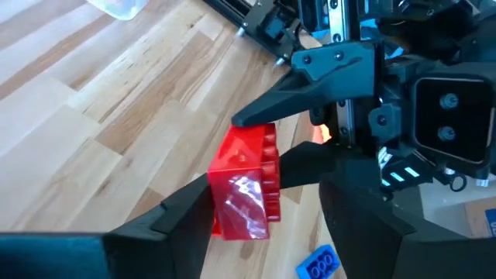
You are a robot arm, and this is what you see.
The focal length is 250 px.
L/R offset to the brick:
0.5 inches left
